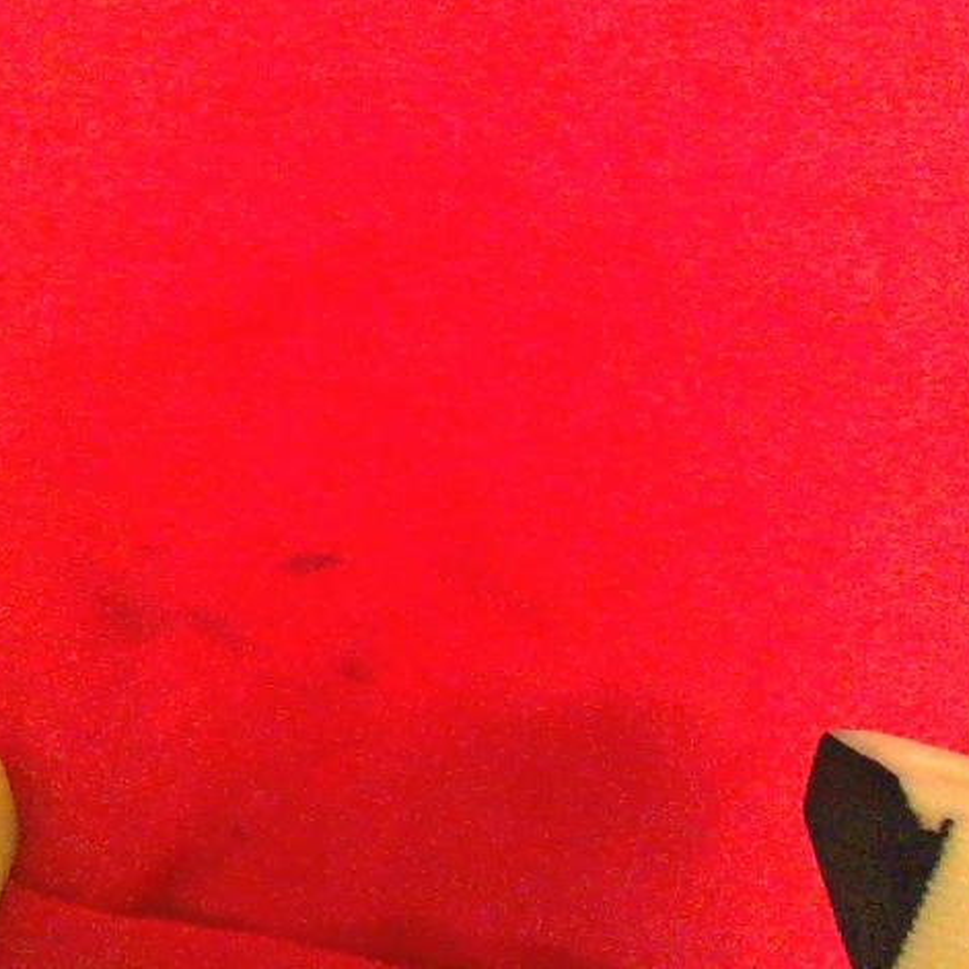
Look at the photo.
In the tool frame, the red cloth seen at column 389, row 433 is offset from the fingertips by 0.00 metres to the left, 0.03 metres up and 0.03 metres forward.
